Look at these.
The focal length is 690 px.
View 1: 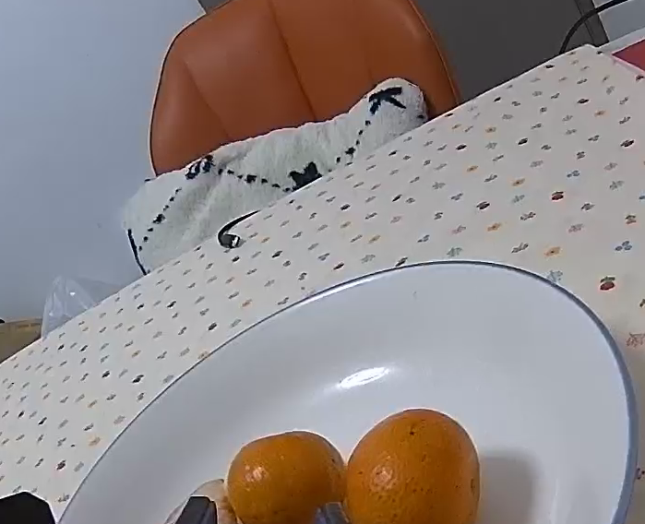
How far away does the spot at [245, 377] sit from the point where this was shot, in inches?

10.9 in

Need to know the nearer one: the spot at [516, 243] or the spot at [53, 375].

The spot at [516, 243]

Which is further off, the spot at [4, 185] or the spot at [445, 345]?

The spot at [4, 185]

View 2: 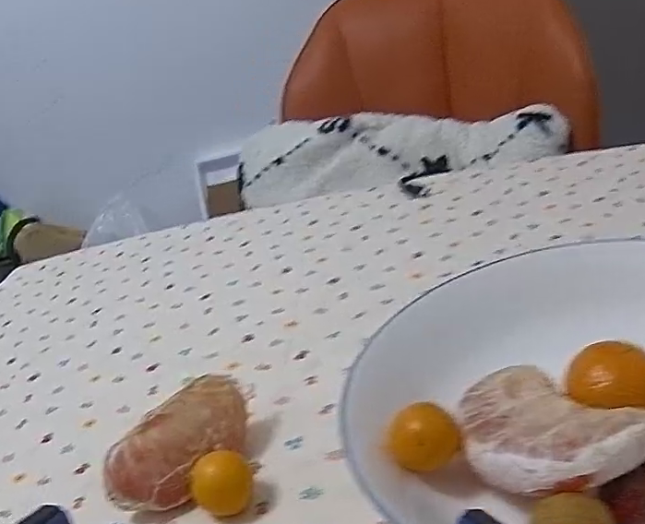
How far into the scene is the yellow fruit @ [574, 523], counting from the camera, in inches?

6.8 in

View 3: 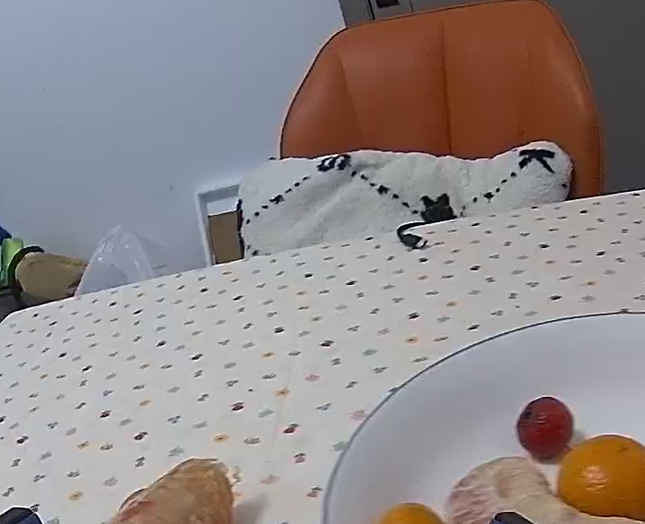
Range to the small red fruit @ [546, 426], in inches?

9.9 in

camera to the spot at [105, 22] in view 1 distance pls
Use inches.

62.5 in

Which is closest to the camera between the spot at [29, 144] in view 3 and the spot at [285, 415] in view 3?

The spot at [285, 415] in view 3

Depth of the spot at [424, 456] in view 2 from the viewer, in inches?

8.4 in

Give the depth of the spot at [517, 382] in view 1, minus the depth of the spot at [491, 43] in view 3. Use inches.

-27.3 in

